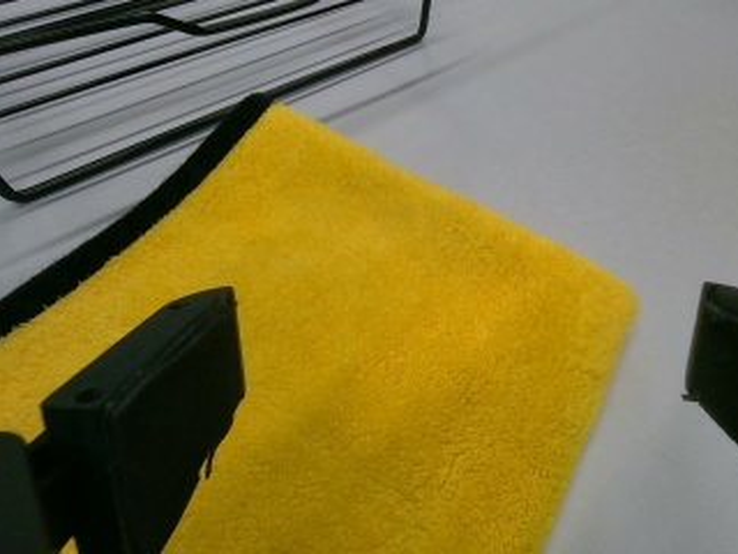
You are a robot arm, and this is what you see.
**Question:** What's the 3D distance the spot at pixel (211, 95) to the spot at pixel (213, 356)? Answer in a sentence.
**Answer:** My estimate is 180 millimetres.

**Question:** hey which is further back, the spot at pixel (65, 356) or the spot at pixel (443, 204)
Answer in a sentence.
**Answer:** My answer is the spot at pixel (443, 204).

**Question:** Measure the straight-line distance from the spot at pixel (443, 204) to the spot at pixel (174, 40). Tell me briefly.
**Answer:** roughly 169 millimetres

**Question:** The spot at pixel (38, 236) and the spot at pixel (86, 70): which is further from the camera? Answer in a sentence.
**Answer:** The spot at pixel (86, 70) is the farther one.

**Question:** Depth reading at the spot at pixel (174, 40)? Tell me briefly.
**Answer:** Around 256 millimetres.

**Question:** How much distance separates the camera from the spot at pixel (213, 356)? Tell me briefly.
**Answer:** Around 82 millimetres.

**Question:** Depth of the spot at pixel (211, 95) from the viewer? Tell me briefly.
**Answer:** About 230 millimetres from the camera.

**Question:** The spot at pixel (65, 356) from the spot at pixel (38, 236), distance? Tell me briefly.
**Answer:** Straight line: 56 millimetres.

